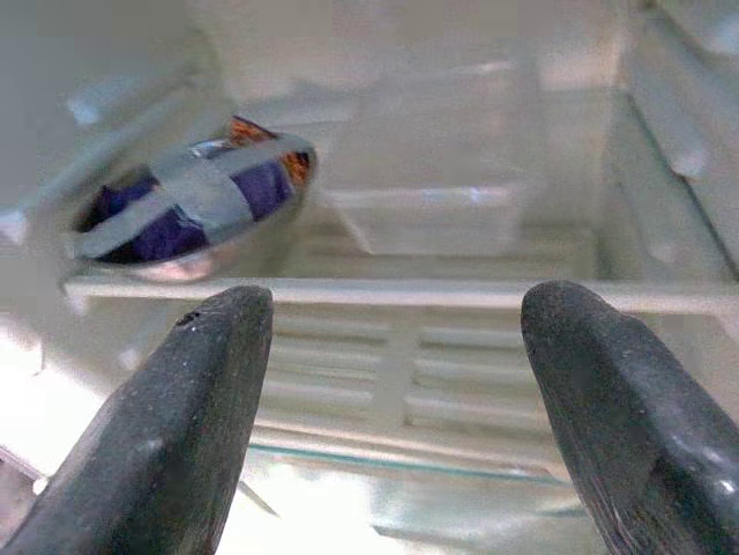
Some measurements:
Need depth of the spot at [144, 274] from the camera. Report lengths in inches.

About 10.0 in.

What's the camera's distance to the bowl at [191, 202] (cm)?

About 27.5 cm.

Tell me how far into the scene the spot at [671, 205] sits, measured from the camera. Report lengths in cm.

About 27.3 cm.

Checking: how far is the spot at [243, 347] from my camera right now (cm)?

About 8.0 cm.

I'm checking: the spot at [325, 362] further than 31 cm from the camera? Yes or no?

Yes.

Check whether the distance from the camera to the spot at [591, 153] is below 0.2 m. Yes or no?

No.

